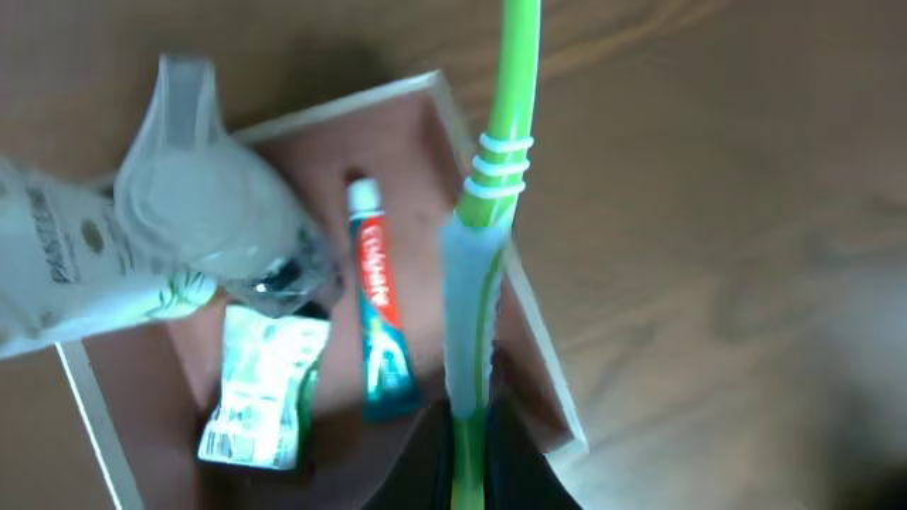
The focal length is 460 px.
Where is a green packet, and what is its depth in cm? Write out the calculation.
Position in the image: (260, 424)
Edge pixels: (222, 381), (311, 399)
Size in the image = sqrt((311 - 222)^2 + (399 - 381)^2) = 91 px
Real size: about 4.9 cm
Depth = focal length * real size / size in the image = 460 * 4.9 / 91 = 24.8 cm
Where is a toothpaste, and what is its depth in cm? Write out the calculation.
Position in the image: (391, 391)
Edge pixels: (374, 182), (392, 415)
Size in the image = sqrt((392 - 374)^2 + (415 - 182)^2) = 234 px
Real size: about 14.5 cm
Depth = focal length * real size / size in the image = 460 * 14.5 / 234 = 28.5 cm
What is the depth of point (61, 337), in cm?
14.8
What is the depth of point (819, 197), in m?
0.351
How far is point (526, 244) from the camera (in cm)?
31.4
